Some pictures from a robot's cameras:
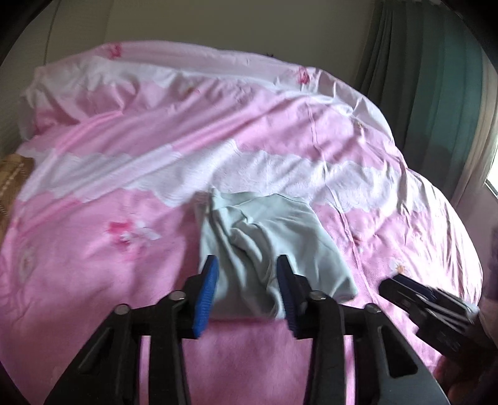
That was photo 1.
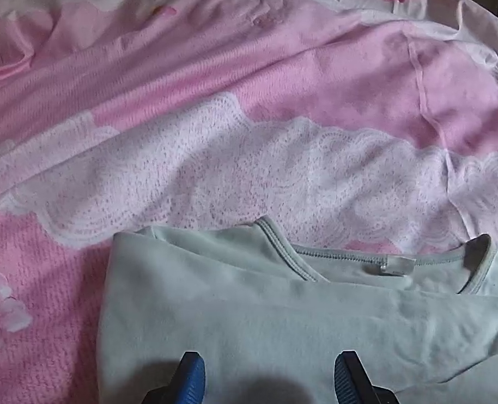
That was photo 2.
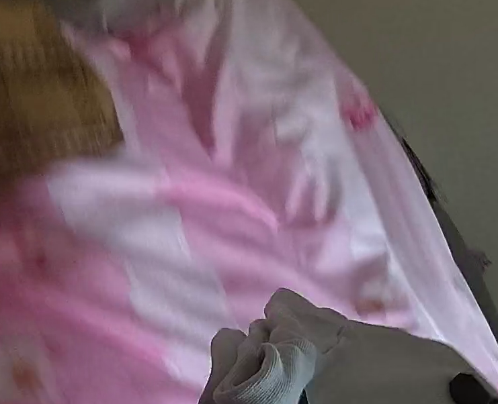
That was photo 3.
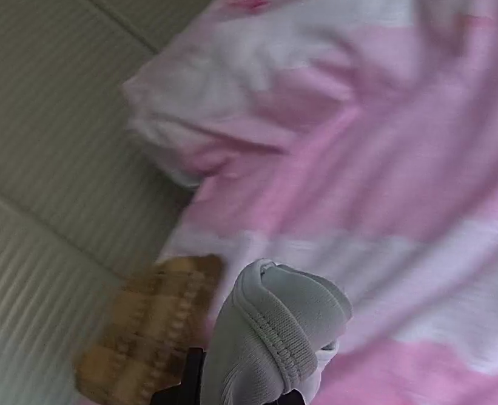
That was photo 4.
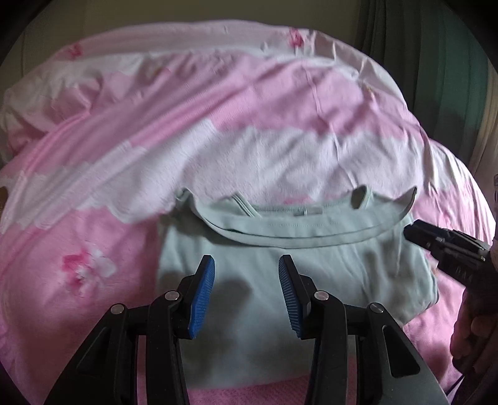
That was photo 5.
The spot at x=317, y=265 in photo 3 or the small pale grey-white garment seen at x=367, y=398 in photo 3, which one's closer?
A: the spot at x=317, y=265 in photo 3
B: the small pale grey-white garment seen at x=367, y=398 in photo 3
B
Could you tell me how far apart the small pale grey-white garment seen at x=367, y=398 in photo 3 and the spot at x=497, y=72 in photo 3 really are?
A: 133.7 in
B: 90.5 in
B
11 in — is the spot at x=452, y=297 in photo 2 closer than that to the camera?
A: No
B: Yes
B
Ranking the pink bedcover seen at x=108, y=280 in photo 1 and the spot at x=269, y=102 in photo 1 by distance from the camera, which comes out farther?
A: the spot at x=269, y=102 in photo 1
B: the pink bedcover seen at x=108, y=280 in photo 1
A
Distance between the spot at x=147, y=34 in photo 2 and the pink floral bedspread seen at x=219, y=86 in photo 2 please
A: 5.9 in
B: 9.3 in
A
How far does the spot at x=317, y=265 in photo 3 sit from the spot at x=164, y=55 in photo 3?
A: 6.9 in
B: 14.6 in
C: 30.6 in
B
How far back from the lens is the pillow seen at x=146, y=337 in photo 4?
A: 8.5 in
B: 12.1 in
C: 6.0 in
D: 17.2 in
D
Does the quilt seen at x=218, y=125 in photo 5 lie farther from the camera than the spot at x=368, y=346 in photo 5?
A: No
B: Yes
B
